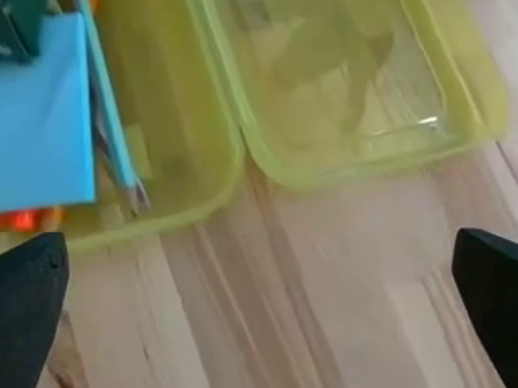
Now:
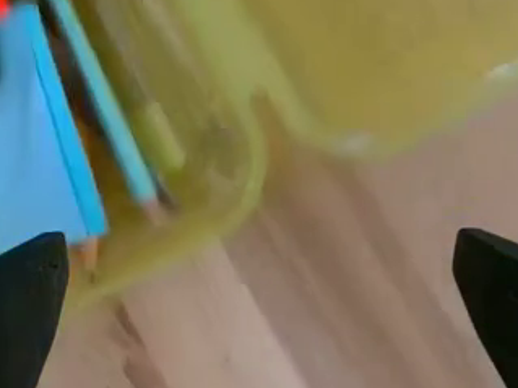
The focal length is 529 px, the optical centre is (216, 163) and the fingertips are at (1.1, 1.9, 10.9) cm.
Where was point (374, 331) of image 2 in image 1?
[271, 341]
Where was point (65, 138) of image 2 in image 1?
[86, 119]
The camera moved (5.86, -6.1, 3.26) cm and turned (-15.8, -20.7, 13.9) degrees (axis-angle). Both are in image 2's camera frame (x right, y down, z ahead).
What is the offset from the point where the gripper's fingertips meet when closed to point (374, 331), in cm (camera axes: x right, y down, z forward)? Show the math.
Same point in image 1: (271, 341)
Lens distortion: small
Corrected for the turn = (271, 341) rotated by (15.8, 20.7, -13.9) degrees = (500, 157)
Disparity in y = 157 - 331 = -174 px
Pixels from centre = 157 - 163 = -6 px
Depth = (focal length * move down - pixels from centre * move ahead) / disparity = (529 * (-6.1) - (-6) * 3.26) / (-174) = (-3226.9 - (-19.56)) / (-174) = -3207.34 / (-174) = 18.4 cm
Right of the camera = (x - centre x) * depth / focal length = (374 - 216) * 18.4 / 529 = 5.5 cm
Down from the camera = (y - centre y) * depth / focal length = (331 - 163) * 18.4 / 529 = 5.8 cm
Offset = (right, down, depth) - fingertips = (5.5, 5.8, 18.4) - (1.1, 1.9, 10.9) = (4.4, 3.9, 7.5) cm
Between the fingers? no
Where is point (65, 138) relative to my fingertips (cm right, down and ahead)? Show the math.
Same point in image 1: (86, 119)
Lens distortion: small
Corrected for the turn = (86, 119) rotated by (15.8, 20.7, -13.9) degrees = (252, -21)
Disparity in x = 252 - 65 = 187 px
Pixels from centre = 252 - 216 = 36 px
Depth = (focal length * move right - pixels from centre * move ahead) / disparity = (529 * 5.86 - 36 * 3.26) / 187 = (3099.94 - 117.36) / 187 = 2982.58 / 187 = 15.9 cm
Right of the camera = (x - centre x) * depth / focal length = (65 - 216) * 15.9 / 529 = -4.5 cm
Down from the camera = (y - centre y) * depth / focal length = (138 - 163) * 15.9 / 529 = -0.8 cm
Offset = (right, down, depth) - fingertips = (-4.5, -0.8, 15.9) - (1.1, 1.9, 10.9) = (-5.6, -2.7, 5.0) cm
Between the fingers? no
